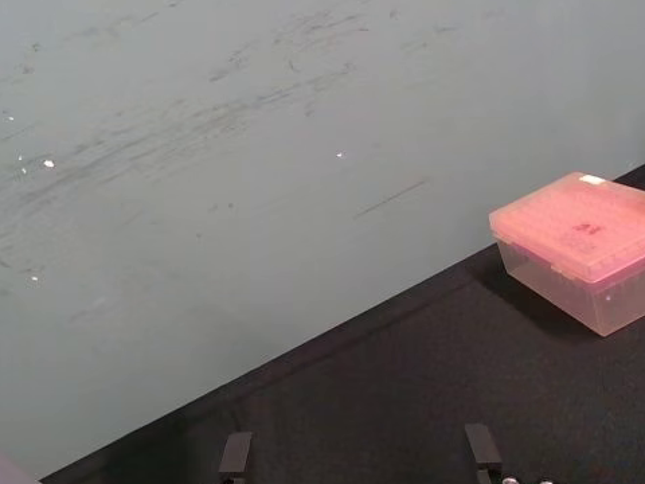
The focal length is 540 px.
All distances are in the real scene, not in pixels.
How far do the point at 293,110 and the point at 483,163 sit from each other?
26.8 centimetres

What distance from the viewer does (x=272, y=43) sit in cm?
61.7

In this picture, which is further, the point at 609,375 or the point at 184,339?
the point at 184,339

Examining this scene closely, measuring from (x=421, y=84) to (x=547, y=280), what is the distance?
390 mm

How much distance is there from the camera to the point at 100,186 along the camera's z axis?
0.624 meters

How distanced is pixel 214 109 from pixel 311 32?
0.472ft

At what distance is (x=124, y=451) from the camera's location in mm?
462

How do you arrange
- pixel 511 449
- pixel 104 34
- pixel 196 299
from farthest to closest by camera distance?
pixel 196 299 → pixel 104 34 → pixel 511 449

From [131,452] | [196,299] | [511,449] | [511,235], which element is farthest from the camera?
[196,299]

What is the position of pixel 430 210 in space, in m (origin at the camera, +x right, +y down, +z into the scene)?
(0.147, -0.043, 0.723)

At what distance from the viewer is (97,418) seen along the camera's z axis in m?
0.717

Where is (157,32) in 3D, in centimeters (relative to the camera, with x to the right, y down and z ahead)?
(-18.0, -22.9, 58.9)

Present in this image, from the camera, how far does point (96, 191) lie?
2.049 ft

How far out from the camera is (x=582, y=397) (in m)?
0.285

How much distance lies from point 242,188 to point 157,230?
0.114m

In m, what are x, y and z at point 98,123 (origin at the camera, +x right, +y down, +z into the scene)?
(-0.250, -0.133, 0.603)

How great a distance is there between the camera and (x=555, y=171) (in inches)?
29.33

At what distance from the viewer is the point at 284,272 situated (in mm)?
708

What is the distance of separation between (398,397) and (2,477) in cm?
25.1

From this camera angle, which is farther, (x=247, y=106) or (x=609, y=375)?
(x=247, y=106)

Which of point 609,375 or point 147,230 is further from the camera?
point 147,230

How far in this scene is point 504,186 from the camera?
0.736 m

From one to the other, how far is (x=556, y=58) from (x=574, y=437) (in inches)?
22.70
